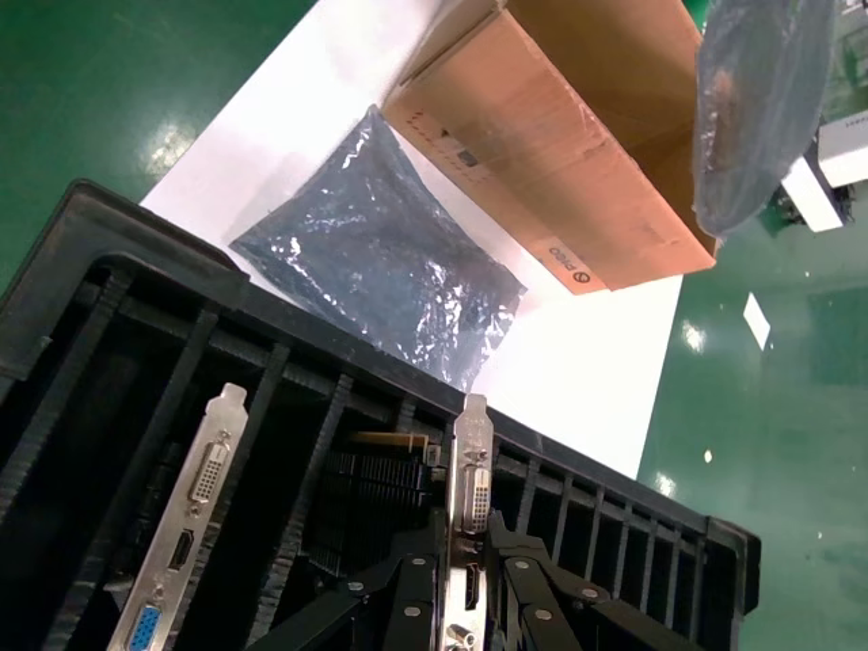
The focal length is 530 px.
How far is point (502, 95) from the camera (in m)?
0.423
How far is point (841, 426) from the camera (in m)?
3.327
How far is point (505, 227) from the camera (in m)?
0.569
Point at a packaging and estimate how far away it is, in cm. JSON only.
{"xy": [362, 250], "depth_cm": 44.8}
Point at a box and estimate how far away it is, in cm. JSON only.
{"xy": [552, 107], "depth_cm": 41.6}
